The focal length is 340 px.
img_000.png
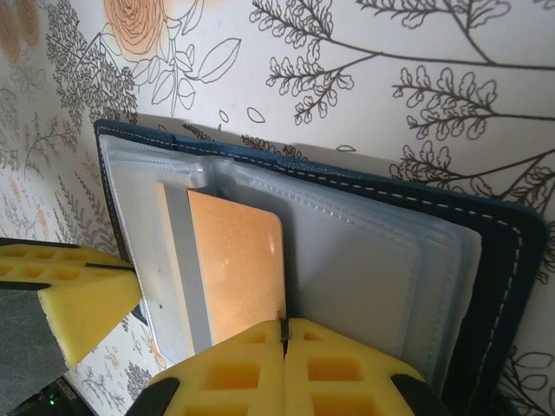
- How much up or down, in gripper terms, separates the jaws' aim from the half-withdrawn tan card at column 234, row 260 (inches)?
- up: 0.6 inches
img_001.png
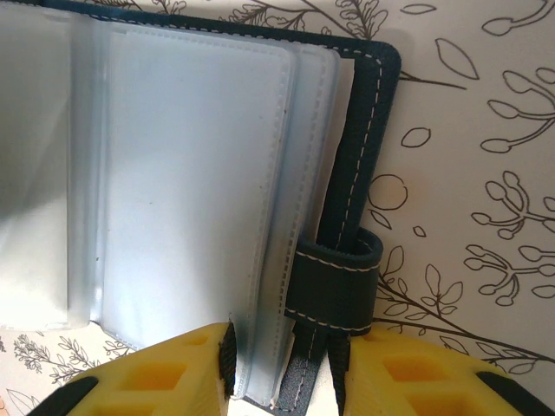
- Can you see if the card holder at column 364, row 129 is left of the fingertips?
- nope
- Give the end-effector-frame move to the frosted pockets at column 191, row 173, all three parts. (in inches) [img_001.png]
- left: 0.9 inches / up: 1.7 inches / forward: 0.4 inches
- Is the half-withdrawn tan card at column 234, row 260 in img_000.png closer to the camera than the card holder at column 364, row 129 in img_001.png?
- nope
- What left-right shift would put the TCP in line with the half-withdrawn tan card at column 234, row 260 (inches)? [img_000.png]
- left: 0.6 inches
